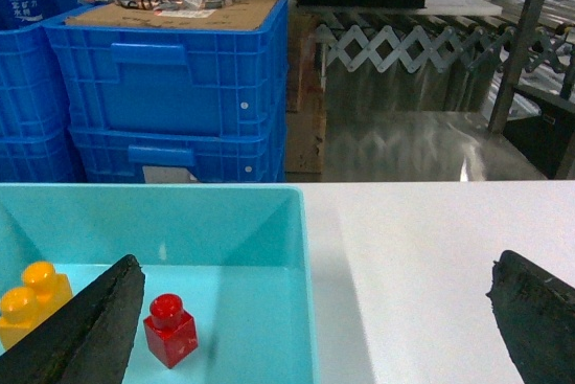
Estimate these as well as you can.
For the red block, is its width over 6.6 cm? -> no
